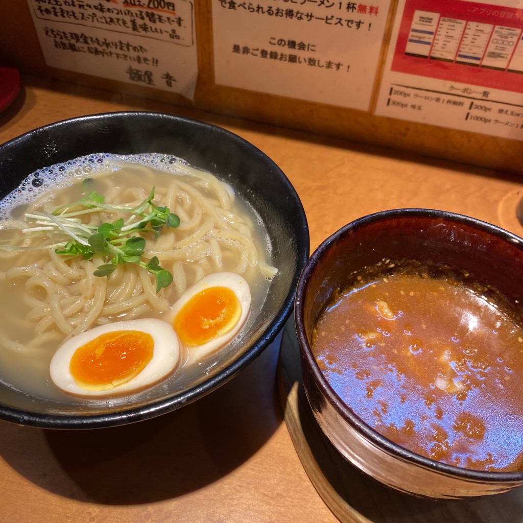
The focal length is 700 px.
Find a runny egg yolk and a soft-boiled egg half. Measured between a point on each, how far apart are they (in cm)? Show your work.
Runny egg yolk: pixel (111, 358), depth ≈ 28.8 cm
Soft-boiled egg half: pixel (116, 358), depth ≈ 28.8 cm
Offset across the image ≈ 0.2 cm
Depth offset = 28.8 − 28.8 = 0.0 cm
Distance = √(offset across the image² + depth offset²) = √(0.2² + 0.0²) = 0.2 cm
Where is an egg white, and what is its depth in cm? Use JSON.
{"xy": [137, 383], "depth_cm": 28.2}
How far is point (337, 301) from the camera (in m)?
0.29
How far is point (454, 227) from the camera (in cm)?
28.3
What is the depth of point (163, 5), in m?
0.39
